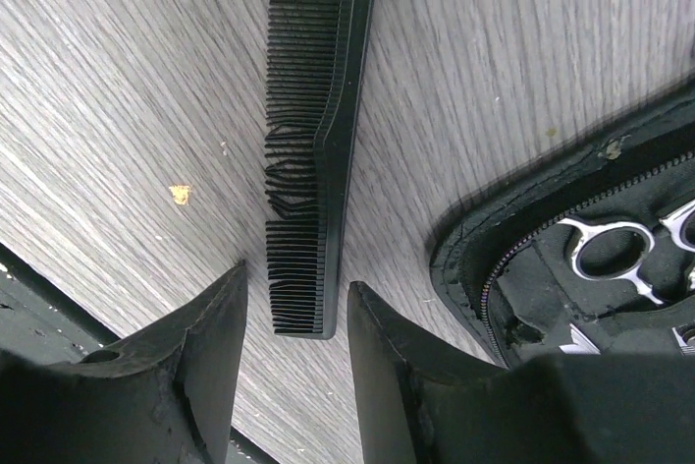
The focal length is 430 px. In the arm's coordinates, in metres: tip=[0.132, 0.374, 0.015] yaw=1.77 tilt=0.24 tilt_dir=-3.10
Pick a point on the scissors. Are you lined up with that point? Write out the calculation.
Scissors: pixel (675, 221)
Where the gripper would land: (292, 283)
Offset right in the picture ≈ 0.116 m
Offset up in the picture ≈ 0.032 m
Picture right, in the arm's axes = (cos(yaw), sin(yaw)) = (cos(1.77), sin(1.77)) = (-0.198, 0.980)
Picture up, in the arm's axes = (-sin(yaw), cos(yaw)) = (-0.980, -0.198)
Move = offset right × picture right + offset up × picture up = 0.116 × (-0.198, 0.980) + 0.032 × (-0.980, -0.198) = (-0.054, 0.107) m
Goal = tip + move = (0.132, 0.374) + (-0.054, 0.107) = (0.078, 0.481) m
Length of the move = √((-0.054)² + 0.107²) = 0.120 m
Lined up (within 0.02 m)? 0.120 ≥ 0.02, so no
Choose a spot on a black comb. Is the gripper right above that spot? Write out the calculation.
Black comb: pixel (317, 27)
Where the gripper would land: (292, 283)
Offset right in the picture ≈ 0.007 m
Offset up in the picture ≈ 0.083 m
Picture right, in the arm's axes = (cos(yaw), sin(yaw)) = (cos(1.77), sin(1.77)) = (-0.198, 0.980)
Picture up, in the arm's axes = (-sin(yaw), cos(yaw)) = (-0.980, -0.198)
Move = offset right × picture right + offset up × picture up = 0.007 × (-0.198, 0.980) + 0.083 × (-0.980, -0.198) = (-0.083, -0.010) m
Goal = tip + move = (0.132, 0.374) + (-0.083, -0.010) = (0.049, 0.364) m
Length of the move = √((-0.083)² + (-0.010)²) = 0.084 m
Lined up (within 0.02 m)? 0.084 ≥ 0.02, so no
